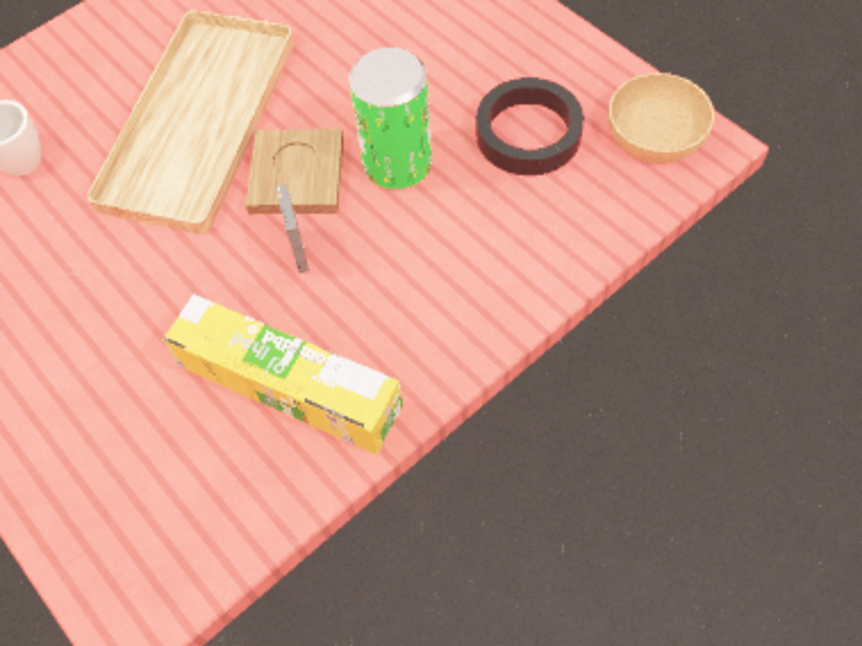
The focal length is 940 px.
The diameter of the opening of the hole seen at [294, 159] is 42 millimeters.
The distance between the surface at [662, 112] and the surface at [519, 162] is 158 millimeters.
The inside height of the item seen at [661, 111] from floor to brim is 25 millimeters.
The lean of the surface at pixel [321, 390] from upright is 90 deg.
